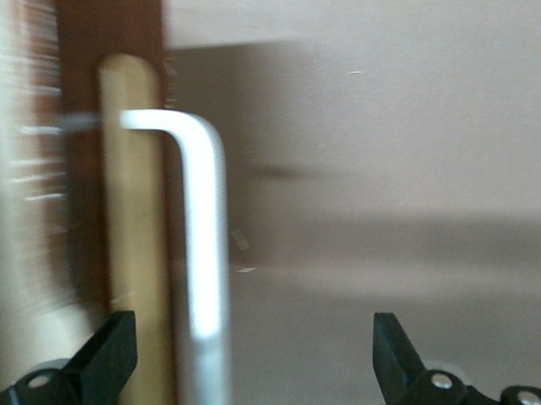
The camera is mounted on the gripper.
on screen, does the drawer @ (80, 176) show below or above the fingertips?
above
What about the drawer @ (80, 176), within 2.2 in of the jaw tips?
no
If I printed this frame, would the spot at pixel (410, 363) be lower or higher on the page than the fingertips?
lower
